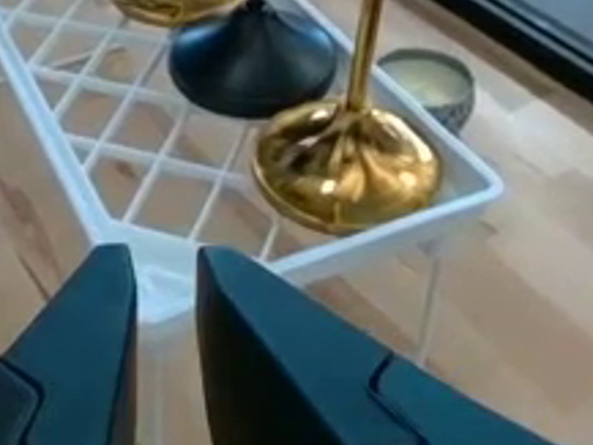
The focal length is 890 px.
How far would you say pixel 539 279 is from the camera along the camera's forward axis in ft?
1.64

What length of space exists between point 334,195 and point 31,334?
0.23 m

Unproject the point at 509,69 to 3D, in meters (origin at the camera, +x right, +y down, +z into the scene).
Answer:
(0.135, -0.101, 0.622)

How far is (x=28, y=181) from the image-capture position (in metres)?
0.52

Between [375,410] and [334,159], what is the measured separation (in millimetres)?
244

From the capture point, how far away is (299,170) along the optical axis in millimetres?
314

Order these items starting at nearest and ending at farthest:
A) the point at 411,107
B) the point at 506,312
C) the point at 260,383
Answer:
the point at 260,383 < the point at 411,107 < the point at 506,312

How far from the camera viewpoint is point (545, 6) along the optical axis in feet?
7.67

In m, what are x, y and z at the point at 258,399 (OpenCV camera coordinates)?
(-0.004, 0.016, 0.086)

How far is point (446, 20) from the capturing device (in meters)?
0.66

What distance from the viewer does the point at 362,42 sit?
0.950 feet

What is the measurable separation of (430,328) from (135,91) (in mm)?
202

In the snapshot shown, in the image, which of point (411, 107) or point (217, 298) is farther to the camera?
point (411, 107)

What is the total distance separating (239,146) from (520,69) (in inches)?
13.02

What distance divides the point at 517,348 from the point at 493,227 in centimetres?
7.8

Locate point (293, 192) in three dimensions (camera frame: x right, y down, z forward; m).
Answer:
(-0.002, -0.011, 0.312)

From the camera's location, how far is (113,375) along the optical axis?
72 millimetres

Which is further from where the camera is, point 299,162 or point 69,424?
point 299,162

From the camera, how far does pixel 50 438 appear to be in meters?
0.06

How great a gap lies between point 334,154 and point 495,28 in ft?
1.21

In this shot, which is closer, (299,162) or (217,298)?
(217,298)

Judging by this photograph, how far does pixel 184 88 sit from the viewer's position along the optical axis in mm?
353

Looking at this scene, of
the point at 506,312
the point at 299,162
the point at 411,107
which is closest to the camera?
the point at 299,162
